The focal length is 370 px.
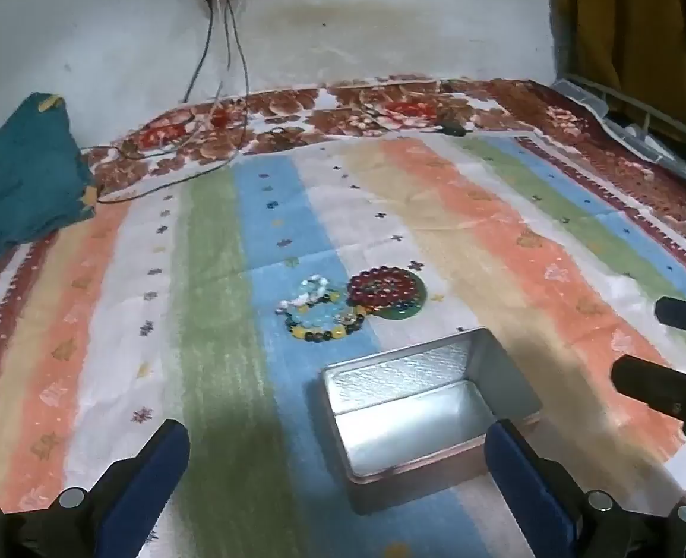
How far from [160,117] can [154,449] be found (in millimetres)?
1075

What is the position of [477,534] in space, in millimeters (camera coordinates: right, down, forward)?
(96, 174, 196)

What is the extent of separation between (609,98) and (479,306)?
116.7cm

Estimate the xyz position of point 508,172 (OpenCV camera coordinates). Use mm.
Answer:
(340, -229, 684)

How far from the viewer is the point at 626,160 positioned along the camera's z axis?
805 millimetres

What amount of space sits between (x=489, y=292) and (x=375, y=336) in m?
0.151

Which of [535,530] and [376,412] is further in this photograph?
[376,412]

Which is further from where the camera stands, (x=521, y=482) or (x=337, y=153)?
(x=337, y=153)

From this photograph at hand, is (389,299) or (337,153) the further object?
(337,153)

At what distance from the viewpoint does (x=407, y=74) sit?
3.386 ft

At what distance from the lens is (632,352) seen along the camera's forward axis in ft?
1.040

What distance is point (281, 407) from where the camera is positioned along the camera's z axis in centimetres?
29.7

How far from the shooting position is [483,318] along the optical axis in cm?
37.2

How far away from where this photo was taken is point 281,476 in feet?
0.806

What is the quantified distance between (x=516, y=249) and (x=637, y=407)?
10.64 inches

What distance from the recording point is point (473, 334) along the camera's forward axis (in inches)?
10.86

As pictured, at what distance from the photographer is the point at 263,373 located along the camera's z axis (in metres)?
0.327

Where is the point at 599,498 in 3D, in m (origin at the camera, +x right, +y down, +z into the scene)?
(0.061, 0.049, 0.058)

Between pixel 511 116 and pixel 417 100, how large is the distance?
294mm

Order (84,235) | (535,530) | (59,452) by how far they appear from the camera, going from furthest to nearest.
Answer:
1. (84,235)
2. (59,452)
3. (535,530)

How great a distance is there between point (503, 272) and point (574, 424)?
0.220 metres

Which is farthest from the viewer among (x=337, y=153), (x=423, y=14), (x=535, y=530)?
(x=423, y=14)

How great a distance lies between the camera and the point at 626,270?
43.7cm
